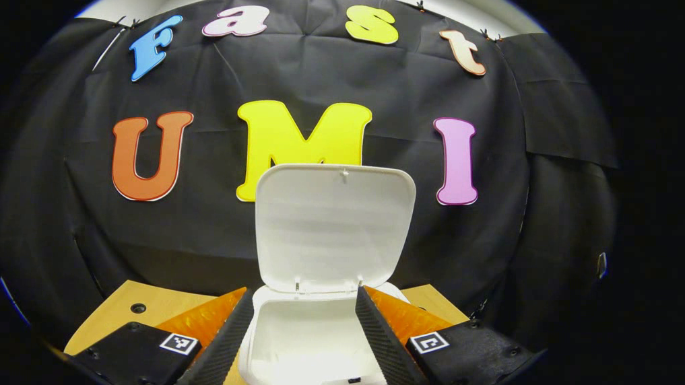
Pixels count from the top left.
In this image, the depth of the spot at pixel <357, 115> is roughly 53.3 cm.
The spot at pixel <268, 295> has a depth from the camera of 23.4 cm.
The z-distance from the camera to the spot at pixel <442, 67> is 56.6 cm.
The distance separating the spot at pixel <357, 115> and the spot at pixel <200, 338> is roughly 57.4 cm.
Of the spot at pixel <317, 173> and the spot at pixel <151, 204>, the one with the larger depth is the spot at pixel <151, 204>.
